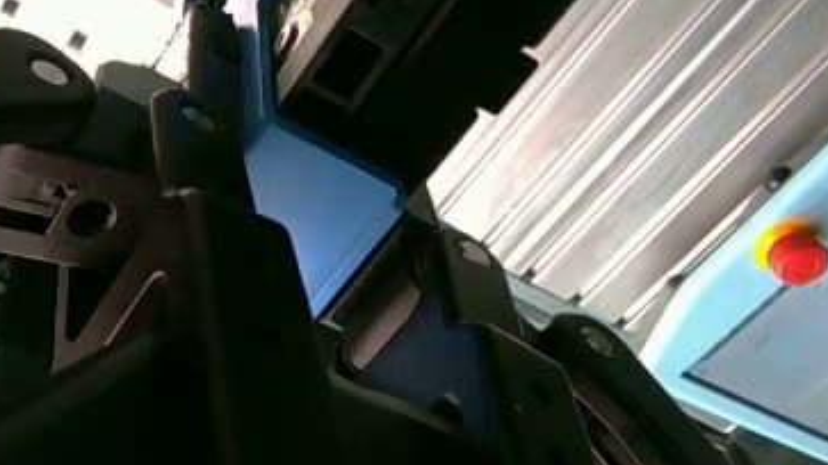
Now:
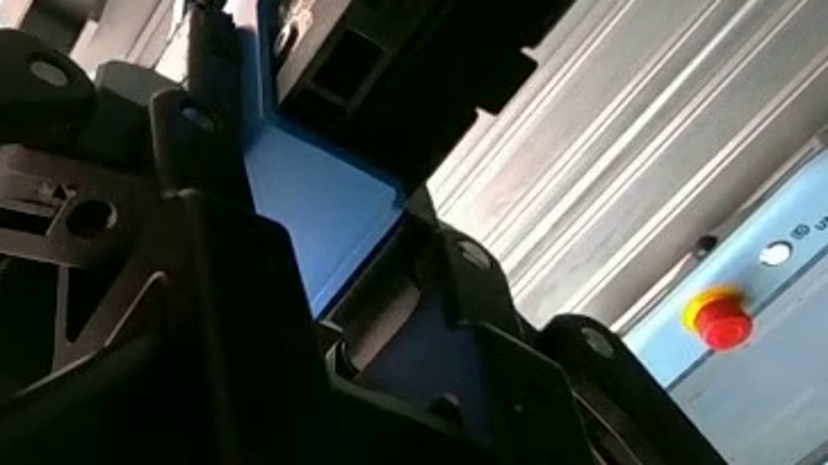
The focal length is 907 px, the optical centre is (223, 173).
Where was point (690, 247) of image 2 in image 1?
[759, 180]
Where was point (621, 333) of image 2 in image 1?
[687, 272]
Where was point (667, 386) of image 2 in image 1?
[733, 328]
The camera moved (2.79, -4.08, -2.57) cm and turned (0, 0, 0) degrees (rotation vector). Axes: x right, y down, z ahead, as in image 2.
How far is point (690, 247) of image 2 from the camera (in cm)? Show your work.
In image 1: (759, 180)
Lens distortion: small
Without the rotation = (759, 180) rotated by (0, 0, 0) degrees = (759, 180)
Disparity in x = 759 - 690 = 69 px
Pixels from centre = 759 - 223 = 536 px
Depth = (focal length * move right - pixels from centre * move ahead) / disparity = (907 * 2.79 - 536 * (-2.57)) / 69 = (2530.53 - (-1377.52)) / 69 = 3908.05 / 69 = 56.6 cm
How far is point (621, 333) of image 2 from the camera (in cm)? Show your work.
In image 1: (687, 272)
Lens distortion: small
Without the rotation = (687, 272) rotated by (0, 0, 0) degrees = (687, 272)
Disparity in x = 687 - 621 = 66 px
Pixels from centre = 687 - 223 = 464 px
Depth = (focal length * move right - pixels from centre * move ahead) / disparity = (907 * 2.79 - 464 * (-2.57)) / 66 = (2530.53 - (-1192.48)) / 66 = 3723.01 / 66 = 56.4 cm
